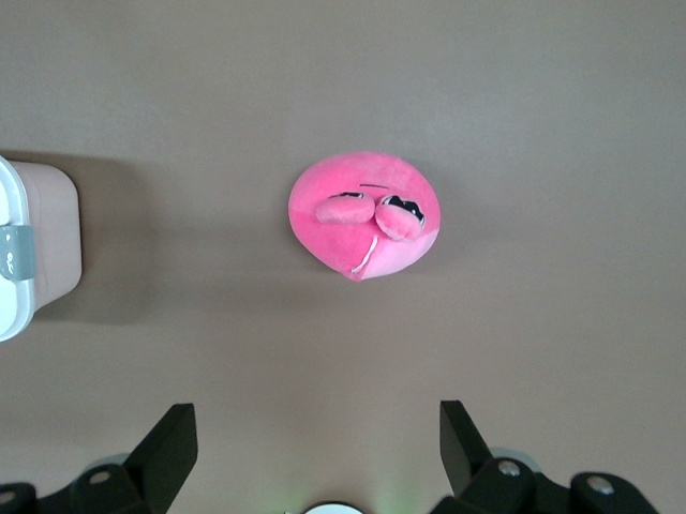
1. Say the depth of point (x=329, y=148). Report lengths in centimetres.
58.3
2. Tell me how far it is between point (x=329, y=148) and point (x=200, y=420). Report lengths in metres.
0.488
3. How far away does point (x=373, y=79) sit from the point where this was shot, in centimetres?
56.0
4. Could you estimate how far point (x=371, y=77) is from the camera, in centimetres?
56.0
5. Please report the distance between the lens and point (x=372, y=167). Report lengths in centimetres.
49.4
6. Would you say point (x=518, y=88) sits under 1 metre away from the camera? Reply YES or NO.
YES
